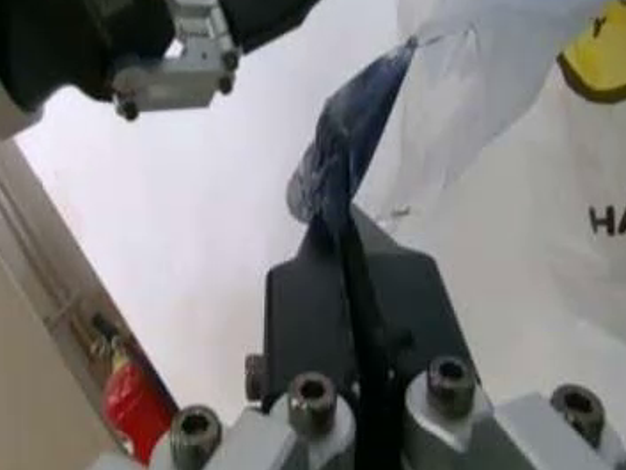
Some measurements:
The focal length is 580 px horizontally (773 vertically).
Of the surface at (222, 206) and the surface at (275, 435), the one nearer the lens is the surface at (275, 435).
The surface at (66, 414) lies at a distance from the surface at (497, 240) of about 190.1cm.
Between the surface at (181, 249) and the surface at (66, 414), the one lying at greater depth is the surface at (66, 414).
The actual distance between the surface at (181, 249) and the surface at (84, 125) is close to 17.2cm.
